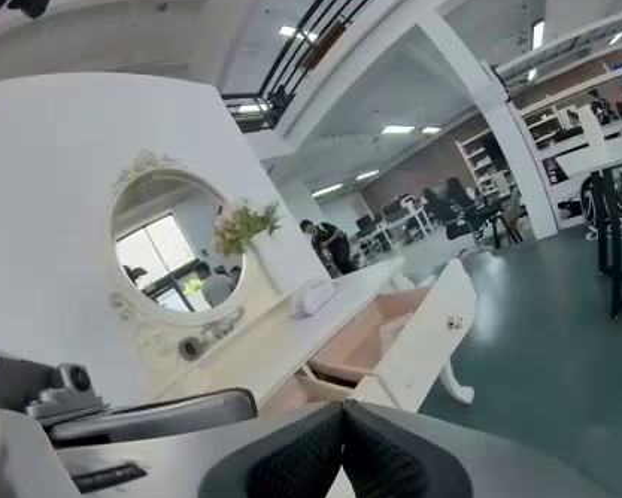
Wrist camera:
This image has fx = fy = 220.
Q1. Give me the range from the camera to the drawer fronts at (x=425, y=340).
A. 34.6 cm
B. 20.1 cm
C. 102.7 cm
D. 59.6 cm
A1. A.

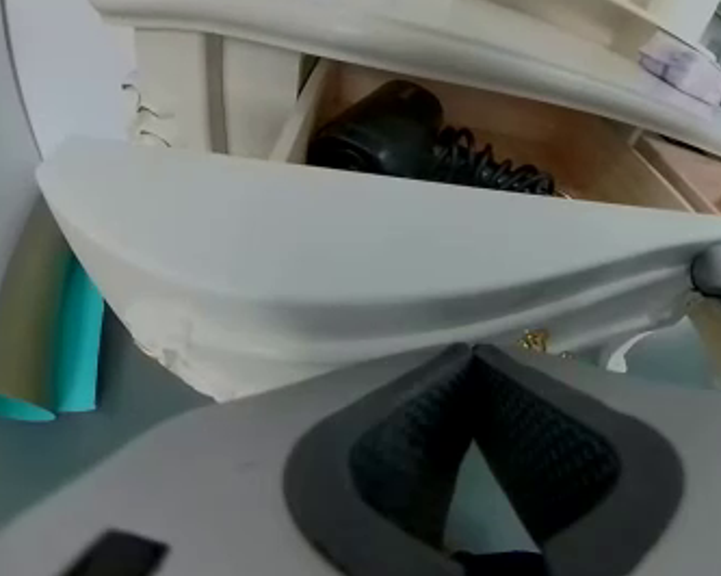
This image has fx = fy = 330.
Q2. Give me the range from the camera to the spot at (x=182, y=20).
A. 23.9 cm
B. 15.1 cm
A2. B.

